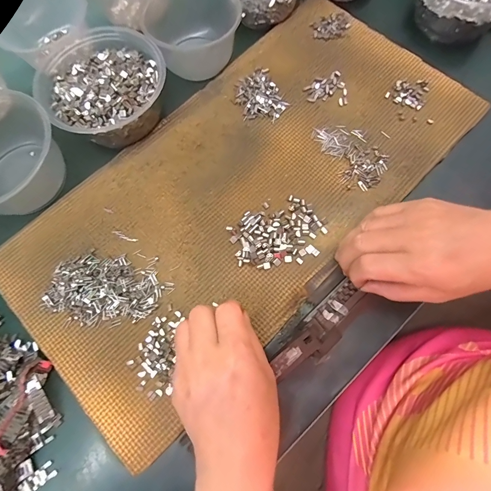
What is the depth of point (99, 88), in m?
0.312
